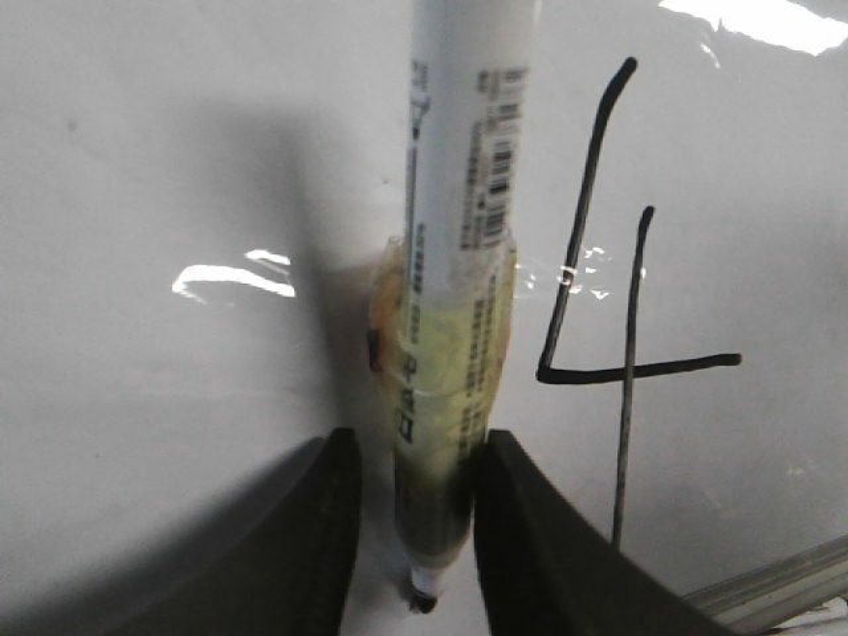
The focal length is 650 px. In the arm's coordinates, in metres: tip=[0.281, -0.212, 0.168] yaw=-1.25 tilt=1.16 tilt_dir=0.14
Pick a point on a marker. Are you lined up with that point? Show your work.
Marker: pixel (457, 265)
Where the gripper would land if lowered vertically: (422, 477)
Error right in the picture ~ -0.016 m, after correcting for the viewing angle (in raw pixels, the point is right of the landing spot)
Error up in the picture ~ 0.006 m
Picture right, in the arm's axes = (cos(yaw), sin(yaw)) = (cos(-1.25), sin(-1.25)) = (0.315, -0.949)
Picture up, in the arm's axes = (-sin(yaw), cos(yaw)) = (0.949, 0.315)
Move = error right * picture right + error up * picture up = -0.016 * (0.315, -0.949) + 0.006 * (0.949, 0.315) = (0.001, 0.017) m
New position = tip + move = (0.281, -0.212) + (0.001, 0.017) = (0.282, -0.195) m
Distance to move = sqrt(0.001**2 + 0.017**2) = 0.017 m
Lined up (within 0.02 m)? 0.017 < 0.02, so yes
